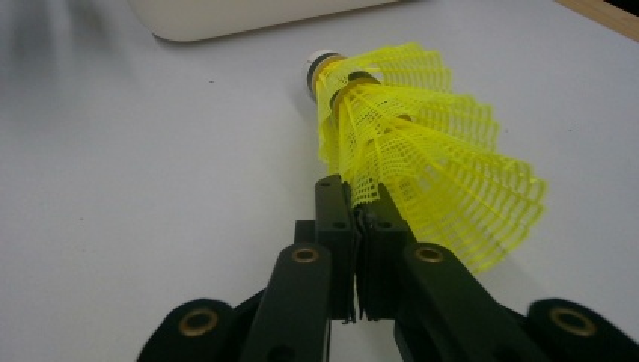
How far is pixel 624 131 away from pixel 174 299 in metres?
0.247

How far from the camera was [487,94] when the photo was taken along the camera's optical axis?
20.0 centimetres

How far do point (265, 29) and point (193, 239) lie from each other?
0.167 metres

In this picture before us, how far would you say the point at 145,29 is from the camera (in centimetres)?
23.0

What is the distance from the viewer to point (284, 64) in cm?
21.1

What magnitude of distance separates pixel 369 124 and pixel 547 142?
12.2 cm

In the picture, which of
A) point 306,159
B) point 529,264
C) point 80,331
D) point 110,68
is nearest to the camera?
point 80,331

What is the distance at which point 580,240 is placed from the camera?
0.143 metres

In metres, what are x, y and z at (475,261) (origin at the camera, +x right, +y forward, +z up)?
(0.057, 0.119, -0.030)

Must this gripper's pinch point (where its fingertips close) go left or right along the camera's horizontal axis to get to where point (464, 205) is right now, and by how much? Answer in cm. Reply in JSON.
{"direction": "right", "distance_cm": 4.9}

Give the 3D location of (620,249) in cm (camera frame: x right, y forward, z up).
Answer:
(13.0, 14.1, -3.0)

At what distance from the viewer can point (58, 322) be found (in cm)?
11.5

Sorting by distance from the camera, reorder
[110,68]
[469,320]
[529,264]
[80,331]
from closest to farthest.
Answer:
[469,320] → [80,331] → [529,264] → [110,68]

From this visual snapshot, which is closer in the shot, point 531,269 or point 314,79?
point 531,269

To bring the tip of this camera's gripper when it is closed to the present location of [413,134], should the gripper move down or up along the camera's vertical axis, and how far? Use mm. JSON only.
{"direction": "up", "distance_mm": 23}

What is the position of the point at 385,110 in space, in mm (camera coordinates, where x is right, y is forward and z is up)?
(24, 120, 25)

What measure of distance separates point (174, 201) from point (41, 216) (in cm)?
5.5

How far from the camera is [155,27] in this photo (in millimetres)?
207

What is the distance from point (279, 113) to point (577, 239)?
155 millimetres

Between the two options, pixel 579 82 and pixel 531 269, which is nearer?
pixel 531 269

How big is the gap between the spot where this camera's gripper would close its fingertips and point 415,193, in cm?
3.7

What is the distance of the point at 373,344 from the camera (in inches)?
4.52

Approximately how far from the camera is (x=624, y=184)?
162 mm

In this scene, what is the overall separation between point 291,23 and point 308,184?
0.147 metres

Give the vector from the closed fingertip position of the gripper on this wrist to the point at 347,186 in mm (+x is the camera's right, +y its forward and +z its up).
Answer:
(0, -8, 5)

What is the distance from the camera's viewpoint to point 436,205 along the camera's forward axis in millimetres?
130

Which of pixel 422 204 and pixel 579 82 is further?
pixel 579 82
